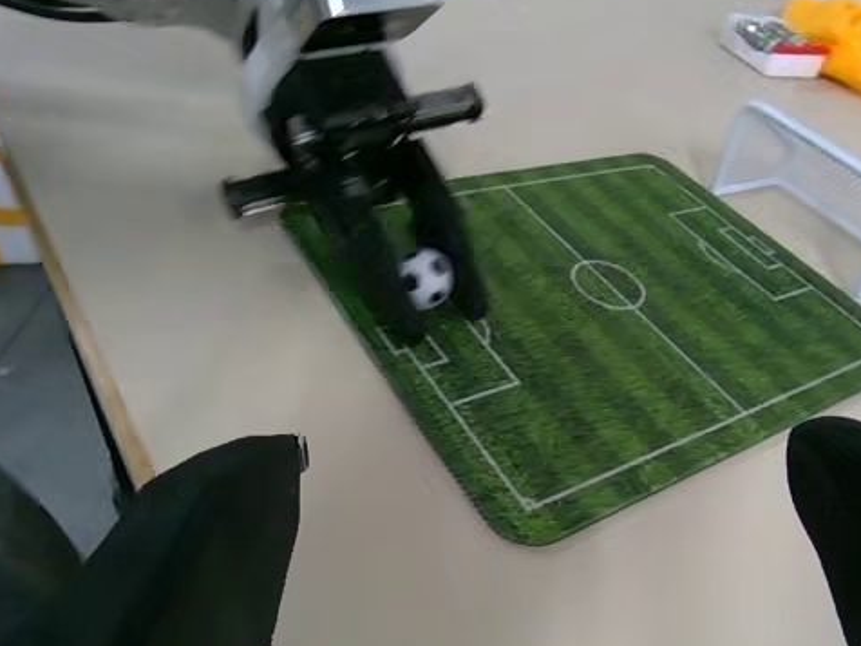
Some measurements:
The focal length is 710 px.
Operator: How wide does the hand have to open to take the soccer ball at x=429, y=279 (cm)? Round it.
Robot: 2 cm.
